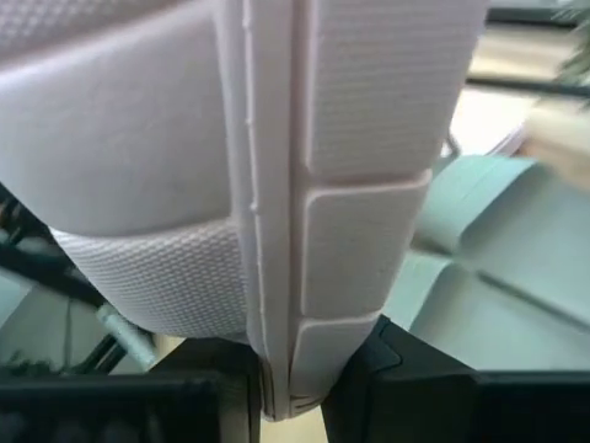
What is the true 3D distance from pixel x=280, y=384 to pixel x=557, y=131? Give it in meters. Use a full sentence.
Answer: A string stretched from pixel x=280, y=384 to pixel x=557, y=131 would measure 0.474 m.
Give the depth of pixel x=116, y=21 relative to the camera. Give it in meters. Use a full sentence.
Answer: The range from the camera to pixel x=116, y=21 is 0.041 m.
Now find how far pixel x=116, y=21 is from pixel x=563, y=305. Give it in meters. Use a full sentence.
Answer: Pixel x=563, y=305 and pixel x=116, y=21 are 0.335 m apart.
What distance separates pixel x=563, y=305 from the camera? Give it in meters. Use a full sentence.
Answer: Along the camera's viewing axis, pixel x=563, y=305 is 0.295 m out.
